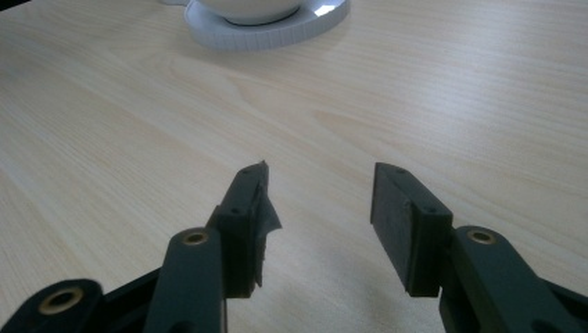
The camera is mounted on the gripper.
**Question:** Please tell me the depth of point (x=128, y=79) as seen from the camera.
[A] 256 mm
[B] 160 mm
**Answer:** A

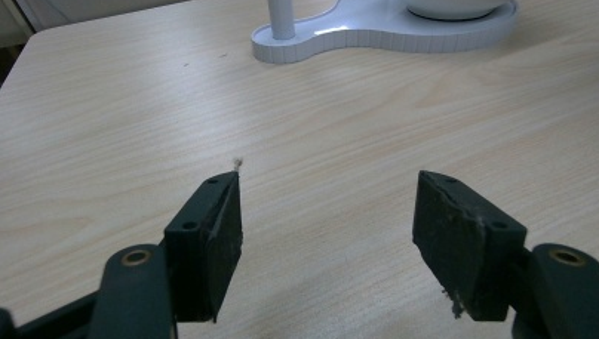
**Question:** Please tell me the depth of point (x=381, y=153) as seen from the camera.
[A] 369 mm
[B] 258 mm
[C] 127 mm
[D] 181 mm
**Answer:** D

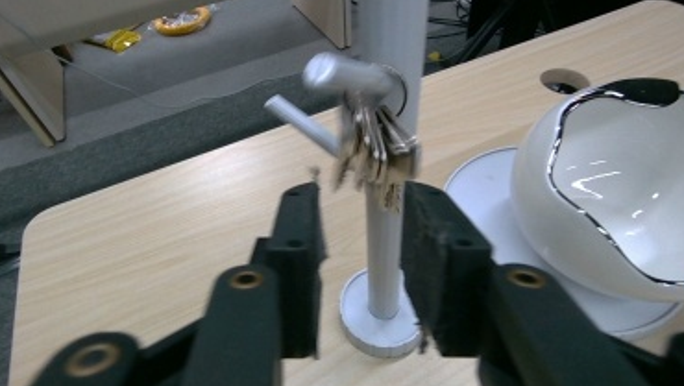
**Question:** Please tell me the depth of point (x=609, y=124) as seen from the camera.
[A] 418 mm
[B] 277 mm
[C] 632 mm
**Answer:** B

